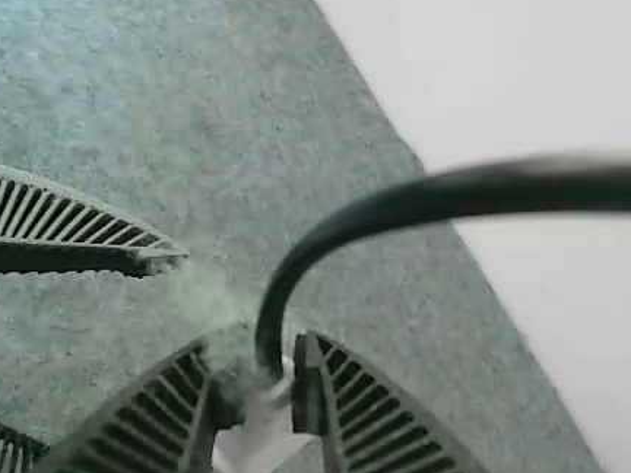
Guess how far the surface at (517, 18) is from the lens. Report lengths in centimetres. 50.8 centimeters
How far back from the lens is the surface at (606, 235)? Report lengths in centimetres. 49.4 centimeters
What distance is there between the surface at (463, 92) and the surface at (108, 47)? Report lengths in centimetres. 29.7 centimeters
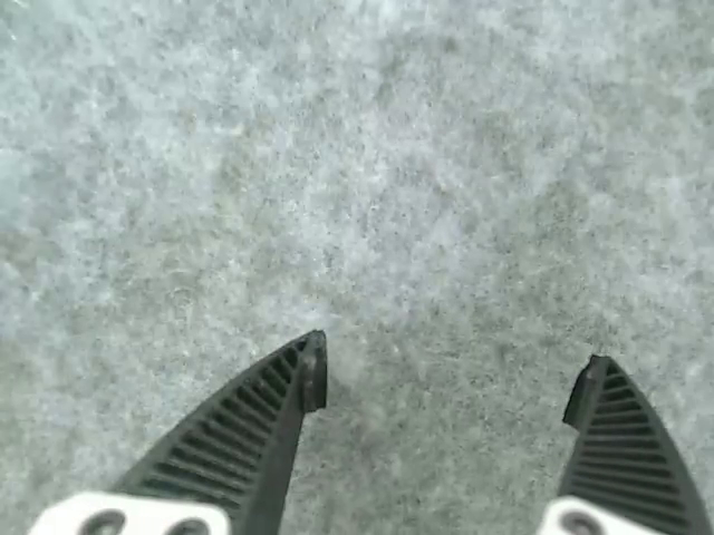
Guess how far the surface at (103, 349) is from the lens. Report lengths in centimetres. 12.5 centimeters
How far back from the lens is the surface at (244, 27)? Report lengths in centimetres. 13.5 centimeters
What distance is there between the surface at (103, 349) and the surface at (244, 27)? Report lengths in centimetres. 9.1 centimeters
